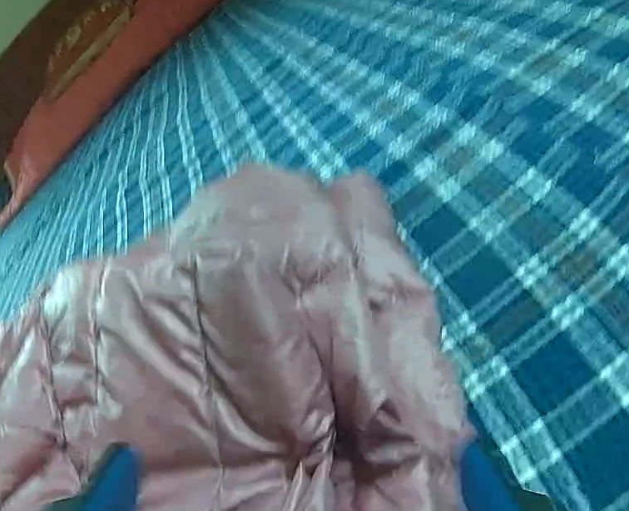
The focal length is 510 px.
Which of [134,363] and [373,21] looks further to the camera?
[373,21]

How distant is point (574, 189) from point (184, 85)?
682 millimetres

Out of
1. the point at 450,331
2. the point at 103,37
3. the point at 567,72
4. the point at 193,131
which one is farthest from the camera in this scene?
the point at 103,37

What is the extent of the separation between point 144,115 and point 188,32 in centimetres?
47.5

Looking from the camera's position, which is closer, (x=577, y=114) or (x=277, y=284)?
(x=277, y=284)

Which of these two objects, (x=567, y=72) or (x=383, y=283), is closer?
(x=383, y=283)

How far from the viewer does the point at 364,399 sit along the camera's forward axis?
14.0 centimetres

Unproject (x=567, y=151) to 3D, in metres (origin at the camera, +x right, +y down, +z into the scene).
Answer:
(0.106, -0.046, 0.195)

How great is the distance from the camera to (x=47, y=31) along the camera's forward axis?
1.47 metres

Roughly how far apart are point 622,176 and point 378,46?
25.9cm

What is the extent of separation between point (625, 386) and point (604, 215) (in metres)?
0.07

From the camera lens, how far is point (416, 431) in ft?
0.44

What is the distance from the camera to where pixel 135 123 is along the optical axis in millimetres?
808

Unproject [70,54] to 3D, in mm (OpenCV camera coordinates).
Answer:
(-669, -580, 1243)

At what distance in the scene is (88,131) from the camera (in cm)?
120.5

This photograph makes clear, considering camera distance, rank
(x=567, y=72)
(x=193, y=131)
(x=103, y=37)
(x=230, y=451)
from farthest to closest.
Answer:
(x=103, y=37), (x=193, y=131), (x=567, y=72), (x=230, y=451)

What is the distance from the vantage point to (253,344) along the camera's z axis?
0.494 feet

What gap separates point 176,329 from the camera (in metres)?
0.16

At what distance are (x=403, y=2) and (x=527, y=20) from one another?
173 millimetres

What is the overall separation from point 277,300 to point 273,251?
0.02 meters

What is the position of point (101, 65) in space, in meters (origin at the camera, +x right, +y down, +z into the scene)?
(-0.560, -0.525, 1.232)

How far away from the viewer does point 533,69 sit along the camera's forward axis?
244 millimetres

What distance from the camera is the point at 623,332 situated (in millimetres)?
138
